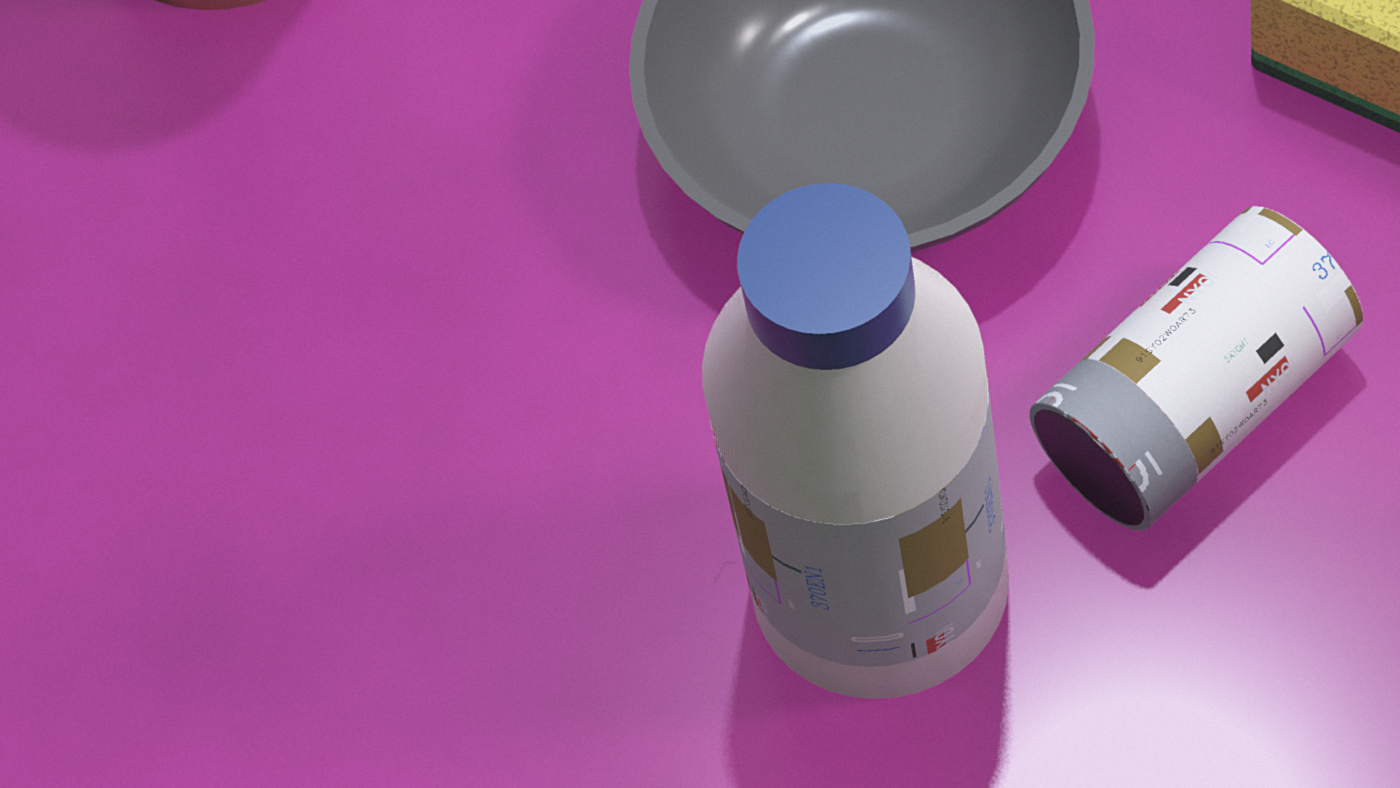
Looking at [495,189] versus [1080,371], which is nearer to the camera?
[1080,371]

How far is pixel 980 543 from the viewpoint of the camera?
2.685ft

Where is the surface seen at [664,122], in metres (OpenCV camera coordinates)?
(-0.007, -0.056, 0.896)

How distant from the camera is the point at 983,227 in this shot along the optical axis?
35.39 inches

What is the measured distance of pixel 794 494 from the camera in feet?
2.553

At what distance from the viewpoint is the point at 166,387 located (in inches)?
35.54

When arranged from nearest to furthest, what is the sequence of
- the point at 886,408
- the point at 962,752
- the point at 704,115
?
the point at 886,408 < the point at 962,752 < the point at 704,115

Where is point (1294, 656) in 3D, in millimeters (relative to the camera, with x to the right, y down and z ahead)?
(115, 51, 845)

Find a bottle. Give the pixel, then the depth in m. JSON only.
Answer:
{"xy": [857, 448], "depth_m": 0.768}

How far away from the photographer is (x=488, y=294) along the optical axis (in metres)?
0.905

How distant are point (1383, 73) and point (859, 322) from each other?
18.4 centimetres

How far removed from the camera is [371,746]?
85.8 cm

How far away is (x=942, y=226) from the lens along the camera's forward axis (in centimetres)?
86.9

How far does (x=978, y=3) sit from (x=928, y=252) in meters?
0.057

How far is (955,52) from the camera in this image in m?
0.915

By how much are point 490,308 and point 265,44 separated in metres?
0.085

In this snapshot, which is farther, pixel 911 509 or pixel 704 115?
pixel 704 115

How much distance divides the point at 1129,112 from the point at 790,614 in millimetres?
147
